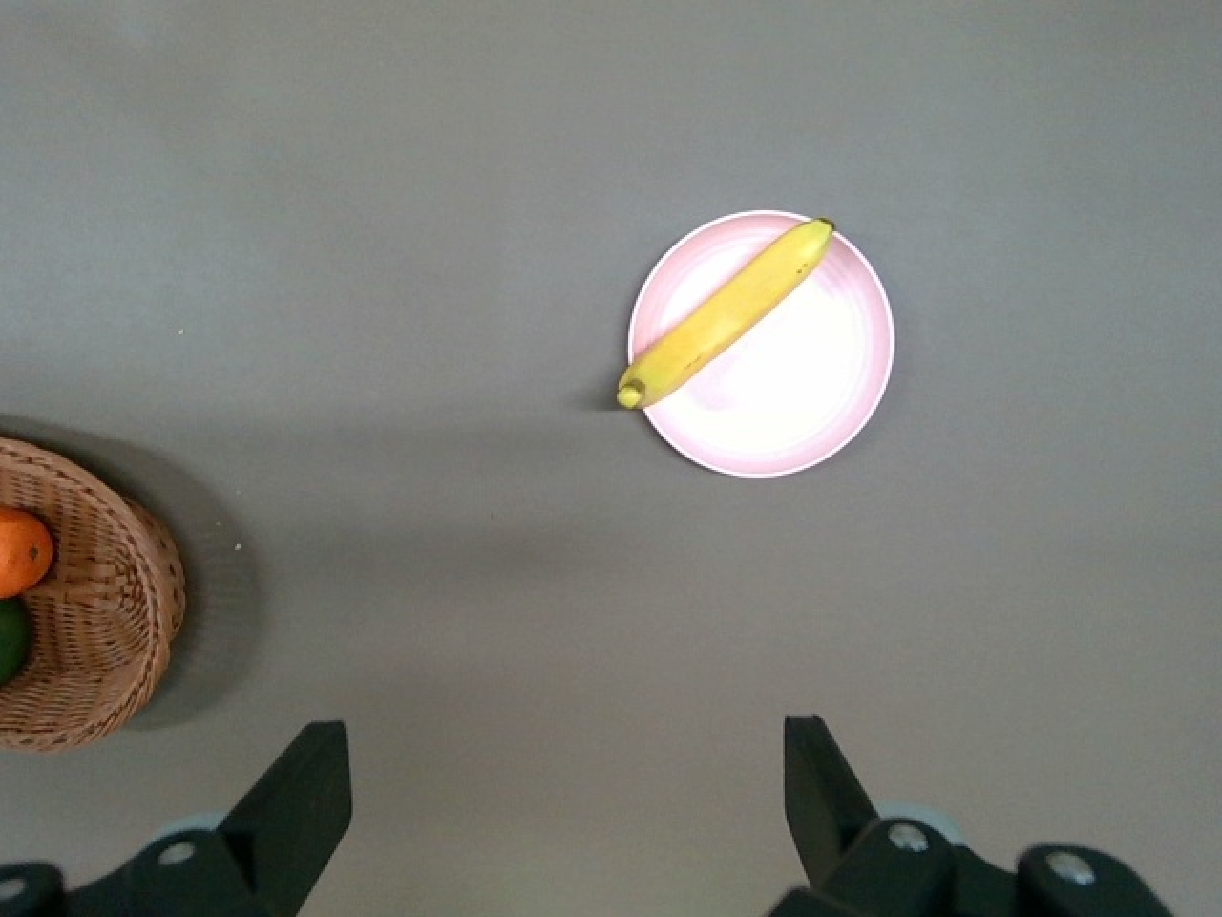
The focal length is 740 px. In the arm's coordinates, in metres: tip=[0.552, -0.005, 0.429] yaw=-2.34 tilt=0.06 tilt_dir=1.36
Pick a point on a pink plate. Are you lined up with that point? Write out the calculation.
Pink plate: at (802, 411)
Going straight down, the gripper lands at: (624, 456)
Gap right in the image ≈ 0.139 m
Gap up in the image ≈ 0.035 m
Image right, in the arm's axes = (cos(yaw), sin(yaw)) = (cos(-2.34), sin(-2.34)) = (-0.696, -0.718)
Image up, in the arm's axes = (-sin(yaw), cos(yaw)) = (0.718, -0.696)
Move = gap right × image right + gap up × image up = 0.139 × (-0.696, -0.718) + 0.035 × (0.718, -0.696) = (-0.072, -0.124) m
Goal = tip + move = (0.552, -0.005) + (-0.072, -0.124) = (0.480, -0.129) m
Length of the move = √((-0.072)² + (-0.124)²) = 0.143 m
Lined up (within 0.02 m)? 0.143 ≥ 0.02, so no
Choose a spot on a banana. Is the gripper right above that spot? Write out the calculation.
Banana: at (724, 316)
Going straight down, the gripper lands at: (624, 456)
Gap right in the image ≈ 0.075 m
Gap up in the image ≈ 0.107 m
Image right, in the arm's axes = (cos(yaw), sin(yaw)) = (cos(-2.34), sin(-2.34)) = (-0.696, -0.718)
Image up, in the arm's axes = (-sin(yaw), cos(yaw)) = (0.718, -0.696)
Move = gap right × image right + gap up × image up = 0.075 × (-0.696, -0.718) + 0.107 × (0.718, -0.696) = (0.025, -0.128) m
Goal = tip + move = (0.552, -0.005) + (0.025, -0.128) = (0.577, -0.133) m
Length of the move = √(0.025² + (-0.128)²) = 0.130 m
Lined up (within 0.02 m)? 0.130 ≥ 0.02, so no
